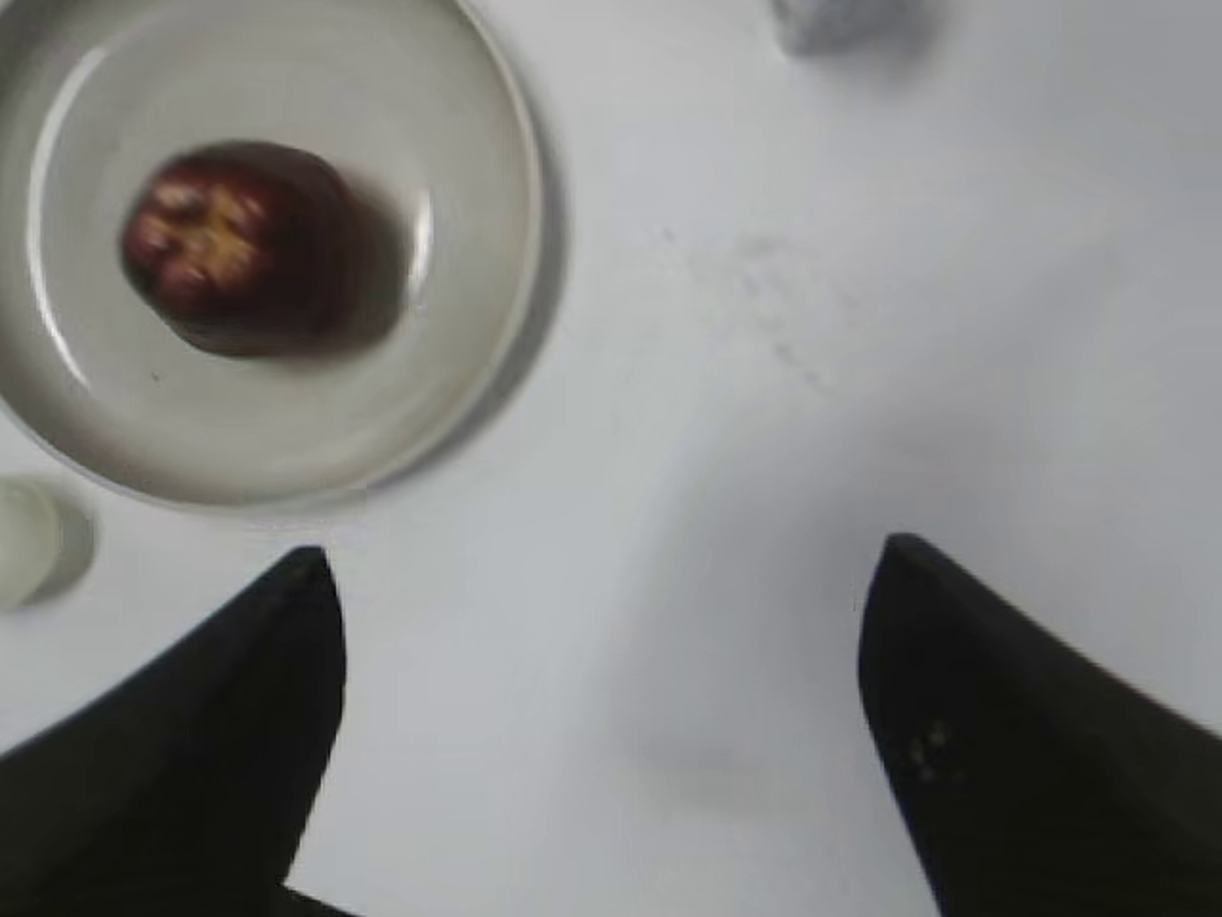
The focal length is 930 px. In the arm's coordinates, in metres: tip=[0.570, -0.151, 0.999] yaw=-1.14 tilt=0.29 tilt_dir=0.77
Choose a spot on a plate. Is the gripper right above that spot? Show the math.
Plate: at (478, 174)
Spot straight below the gripper: (655, 406)
Error right in the image ≈ -0.063 m
Error up in the image ≈ 0.081 m
Image right, in the arm's axes = (cos(yaw), sin(yaw)) = (cos(-1.14), sin(-1.14)) = (0.418, -0.909)
Image up, in the arm's axes = (-sin(yaw), cos(yaw)) = (0.909, 0.418)
Move = error right × image right + error up × image up = -0.063 × (0.418, -0.909) + 0.081 × (0.909, 0.418) = (0.047, 0.091) m
New position = tip + move = (0.570, -0.151) + (0.047, 0.091) = (0.617, -0.060) m
Length of the move = √(0.047² + 0.091²) = 0.102 m
Lined up (within 0.02 m)? 0.102 ≥ 0.02, so no
